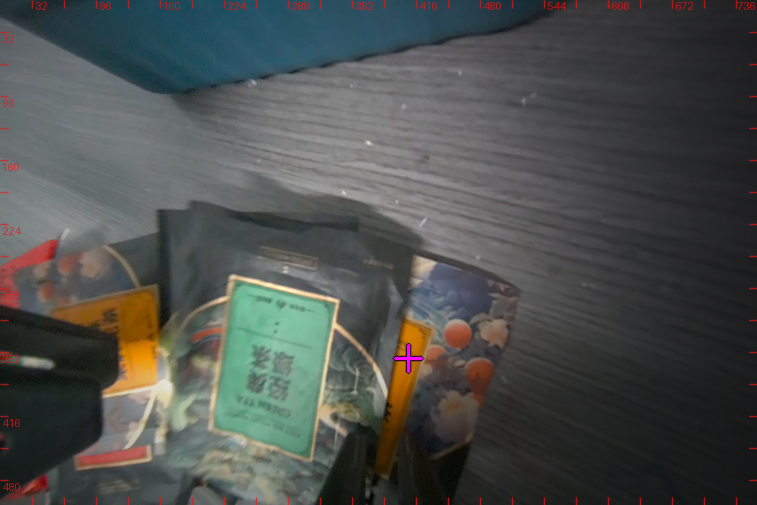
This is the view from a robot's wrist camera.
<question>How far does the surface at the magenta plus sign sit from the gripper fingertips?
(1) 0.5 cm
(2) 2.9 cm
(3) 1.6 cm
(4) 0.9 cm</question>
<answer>2</answer>
